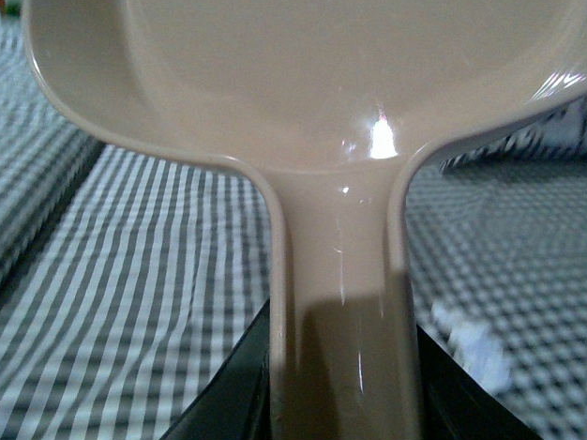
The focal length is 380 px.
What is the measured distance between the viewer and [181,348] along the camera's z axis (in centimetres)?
28.0

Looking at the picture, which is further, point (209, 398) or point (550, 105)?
point (550, 105)

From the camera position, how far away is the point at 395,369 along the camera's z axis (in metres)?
0.073

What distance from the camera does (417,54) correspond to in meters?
0.149

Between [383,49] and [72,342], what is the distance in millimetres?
289

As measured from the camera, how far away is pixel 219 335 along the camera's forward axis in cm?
28.9

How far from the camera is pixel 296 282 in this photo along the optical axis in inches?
3.34

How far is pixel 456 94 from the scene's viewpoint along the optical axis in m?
0.146

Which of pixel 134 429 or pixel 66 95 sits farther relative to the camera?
pixel 134 429

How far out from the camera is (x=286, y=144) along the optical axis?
150 millimetres

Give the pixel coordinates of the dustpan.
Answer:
[334,88]

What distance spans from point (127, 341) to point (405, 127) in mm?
253

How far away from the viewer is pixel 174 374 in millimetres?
264

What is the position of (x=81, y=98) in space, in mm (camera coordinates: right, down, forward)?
(-79, -45, 139)

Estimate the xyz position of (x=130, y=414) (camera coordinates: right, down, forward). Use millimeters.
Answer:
(-107, 128, 243)

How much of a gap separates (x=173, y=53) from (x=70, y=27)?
0.040 meters

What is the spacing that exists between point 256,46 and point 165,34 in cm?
4.6

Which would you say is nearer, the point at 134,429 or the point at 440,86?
the point at 440,86
